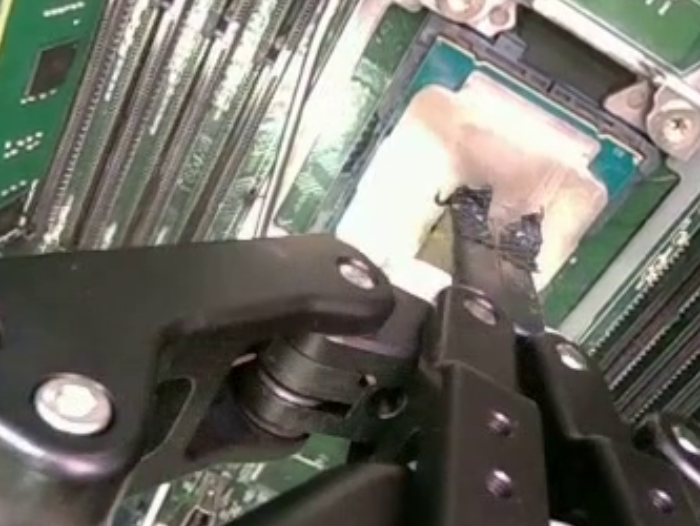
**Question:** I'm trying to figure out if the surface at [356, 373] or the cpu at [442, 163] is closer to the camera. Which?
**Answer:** The surface at [356, 373].

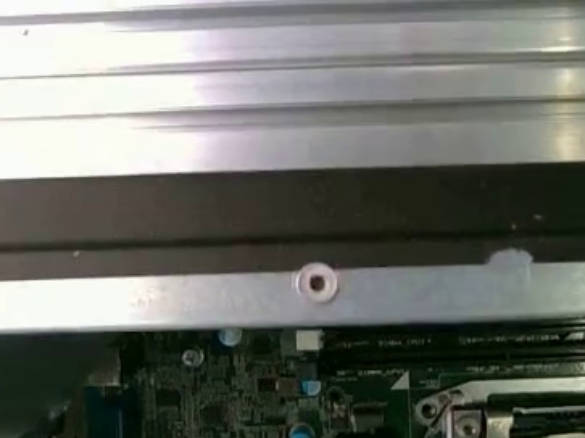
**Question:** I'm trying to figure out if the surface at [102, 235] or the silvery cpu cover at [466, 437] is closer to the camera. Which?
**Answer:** The surface at [102, 235].

